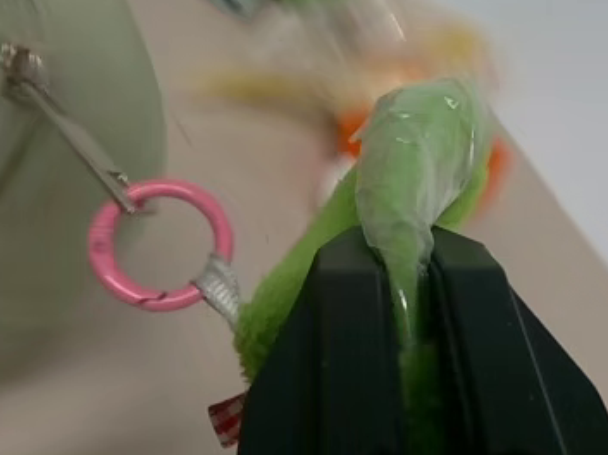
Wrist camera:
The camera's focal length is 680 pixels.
Estimate the camera's range to the green plush keychain at (x=414, y=155). Answer in inches. Reply in plain English. The camera sees the green plush keychain at (x=414, y=155) at a depth of 3.7 in.
